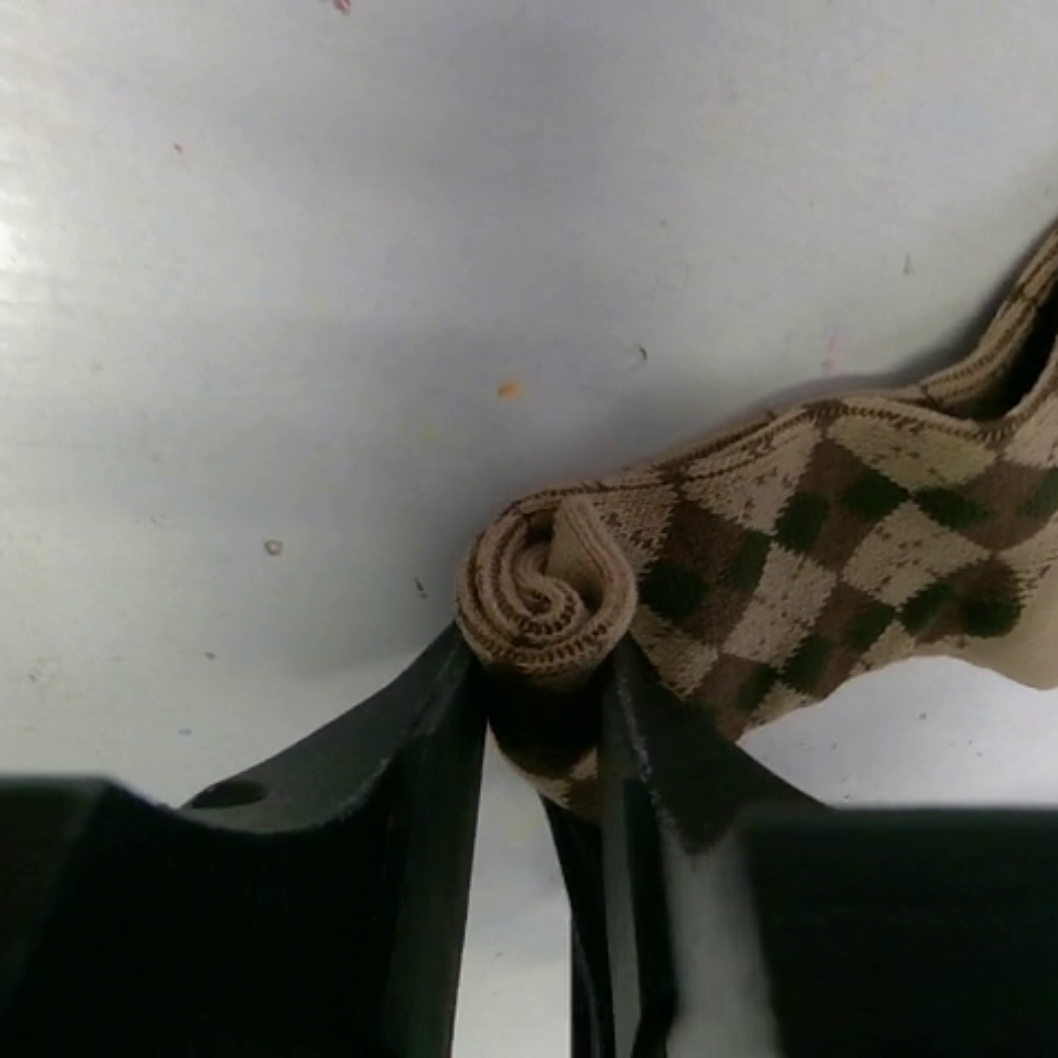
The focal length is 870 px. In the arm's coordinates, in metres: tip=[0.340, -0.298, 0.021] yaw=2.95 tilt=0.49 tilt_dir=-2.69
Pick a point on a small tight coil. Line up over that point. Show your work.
Small tight coil: at (547, 594)
Spot straight below the gripper: (542, 637)
Gap right in the image ≈ -0.002 m
Gap up in the image ≈ 0.017 m
Image right, in the arm's axes = (cos(yaw), sin(yaw)) = (cos(2.95), sin(2.95)) = (-0.982, 0.190)
Image up, in the arm's axes = (-sin(yaw), cos(yaw)) = (-0.190, -0.982)
Move = gap right * image right + gap up * image up = -0.002 * (-0.982, 0.190) + 0.017 * (-0.190, -0.982) = (-0.001, -0.017) m
Goal = tip + move = (0.340, -0.298) + (-0.001, -0.017) = (0.339, -0.315) m
Length of the move = sqrt((-0.001)^2 + (-0.017)^2) = 0.017 m
Lined up to begin with (within 0.02 m)? 0.017 < 0.02, so yes
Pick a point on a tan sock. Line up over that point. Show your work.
Tan sock: at (867, 486)
Spot straight below the gripper: (542, 637)
Gap right in the image ≈ 0.064 m
Gap up in the image ≈ 0.017 m
Image right, in the arm's axes = (cos(yaw), sin(yaw)) = (cos(2.95), sin(2.95)) = (-0.982, 0.190)
Image up, in the arm's axes = (-sin(yaw), cos(yaw)) = (-0.190, -0.982)
Move = gap right * image right + gap up * image up = 0.064 * (-0.982, 0.190) + 0.017 * (-0.190, -0.982) = (-0.066, -0.005) m
Goal = tip + move = (0.340, -0.298) + (-0.066, -0.005) = (0.274, -0.303) m
Length of the move = sqrt((-0.066)^2 + (-0.005)^2) = 0.066 m
Lined up to begin with (within 0.02 m)? 0.066 >= 0.02, so no
